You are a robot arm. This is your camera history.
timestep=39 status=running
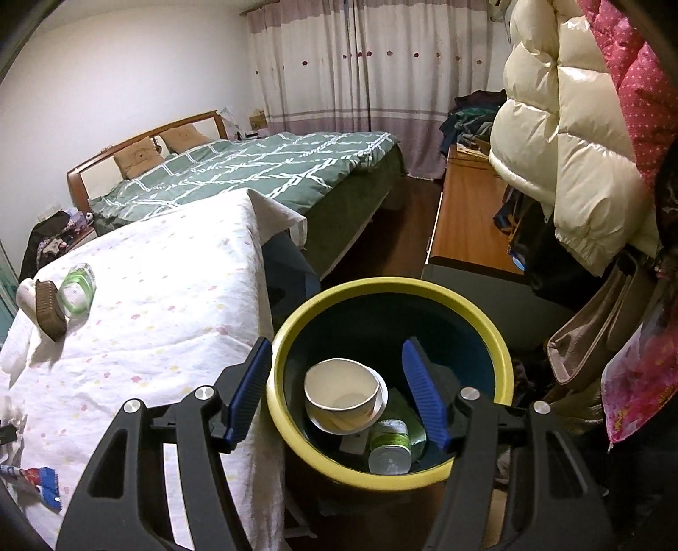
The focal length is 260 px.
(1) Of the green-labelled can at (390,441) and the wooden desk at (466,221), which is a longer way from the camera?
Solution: the wooden desk
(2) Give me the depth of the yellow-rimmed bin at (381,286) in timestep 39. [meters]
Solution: ~0.304 m
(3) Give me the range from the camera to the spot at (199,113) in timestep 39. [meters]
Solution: ~2.252 m
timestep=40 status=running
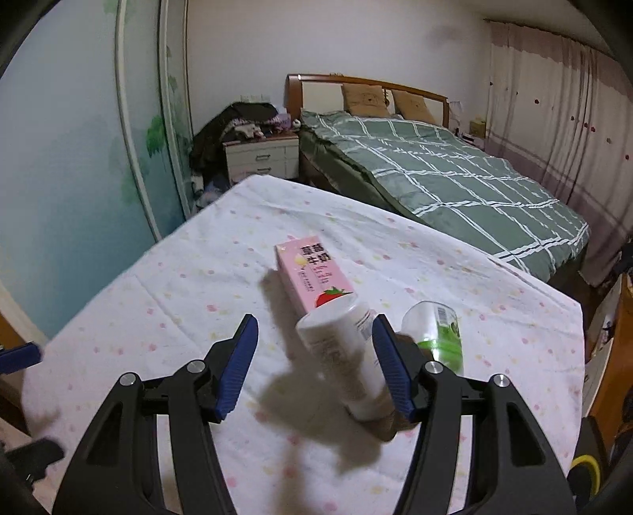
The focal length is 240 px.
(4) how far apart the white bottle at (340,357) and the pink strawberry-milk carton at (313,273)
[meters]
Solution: ~0.105 m
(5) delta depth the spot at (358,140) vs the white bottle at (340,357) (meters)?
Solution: ~1.313 m
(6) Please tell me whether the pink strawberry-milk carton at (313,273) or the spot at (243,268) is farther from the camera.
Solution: the spot at (243,268)
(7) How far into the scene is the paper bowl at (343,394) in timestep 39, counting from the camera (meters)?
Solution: ~0.249 m
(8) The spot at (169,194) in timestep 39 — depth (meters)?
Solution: ~1.228 m
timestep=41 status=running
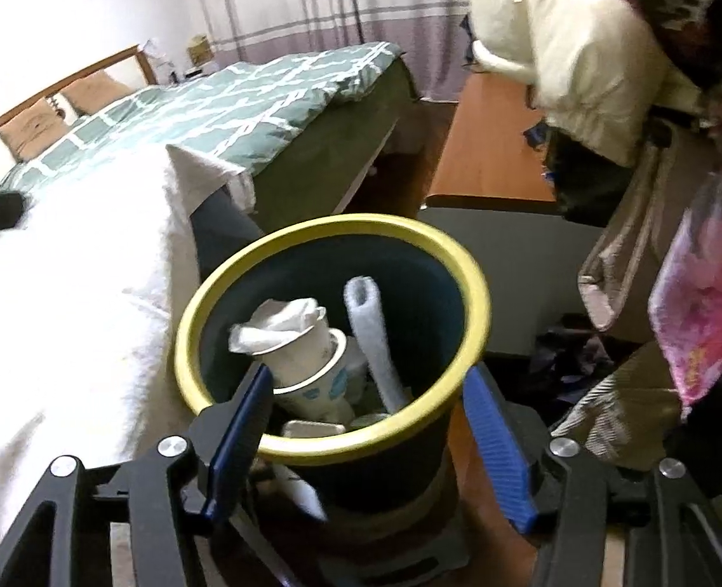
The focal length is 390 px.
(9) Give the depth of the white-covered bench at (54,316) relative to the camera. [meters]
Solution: ~0.248 m
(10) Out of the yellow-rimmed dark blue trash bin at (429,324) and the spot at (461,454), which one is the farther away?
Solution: the spot at (461,454)
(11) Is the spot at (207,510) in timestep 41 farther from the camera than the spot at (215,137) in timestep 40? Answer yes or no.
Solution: no
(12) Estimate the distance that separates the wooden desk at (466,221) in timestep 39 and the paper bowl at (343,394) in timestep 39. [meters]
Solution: ~0.629 m
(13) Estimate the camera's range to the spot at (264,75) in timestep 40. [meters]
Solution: ~1.650 m
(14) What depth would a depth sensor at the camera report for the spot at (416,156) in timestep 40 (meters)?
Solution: ~1.296 m
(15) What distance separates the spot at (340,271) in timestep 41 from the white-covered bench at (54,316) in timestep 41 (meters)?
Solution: ~0.267 m
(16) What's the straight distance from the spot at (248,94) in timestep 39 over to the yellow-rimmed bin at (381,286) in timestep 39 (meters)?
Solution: ~3.695 m
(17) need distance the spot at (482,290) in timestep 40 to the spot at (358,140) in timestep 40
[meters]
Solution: ~1.450 m
